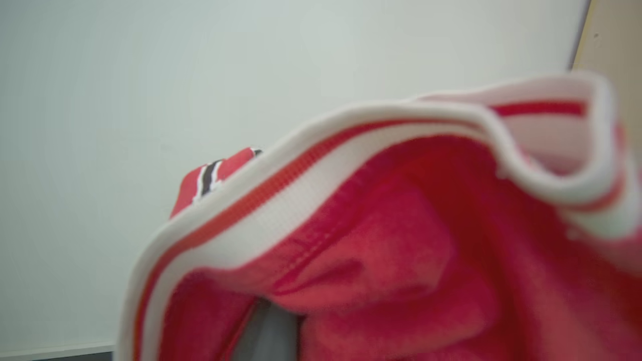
Tell me the distance from the viewpoint to the spot at (359, 74). Give it in cm. No need to be exact. Leave out the unit.
62

What depth would a depth sensor at the camera report for the spot at (98, 265) (cm)? No need to be exact. Leave out the unit.
56

Looking at this photo, what's the depth of the spot at (135, 64) (cm)? No need to be exact. Leave out the unit.
48

The spot at (466, 14) and the spot at (120, 19): which of them is farther from the lens?
spot at (466, 14)

